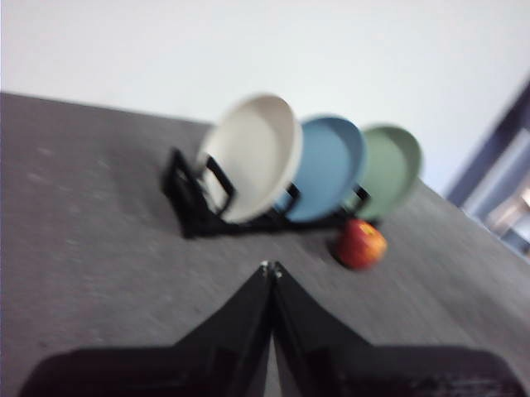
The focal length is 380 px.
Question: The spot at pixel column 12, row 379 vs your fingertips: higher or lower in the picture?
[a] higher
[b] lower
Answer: b

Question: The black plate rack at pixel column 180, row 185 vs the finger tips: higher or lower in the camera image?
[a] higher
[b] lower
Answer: a

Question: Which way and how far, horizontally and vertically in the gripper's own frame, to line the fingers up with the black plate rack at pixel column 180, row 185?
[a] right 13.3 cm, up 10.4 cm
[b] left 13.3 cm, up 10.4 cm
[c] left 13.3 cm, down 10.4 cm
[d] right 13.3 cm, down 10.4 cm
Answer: c

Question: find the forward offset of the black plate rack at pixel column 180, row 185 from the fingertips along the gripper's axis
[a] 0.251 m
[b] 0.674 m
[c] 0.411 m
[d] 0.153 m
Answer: c

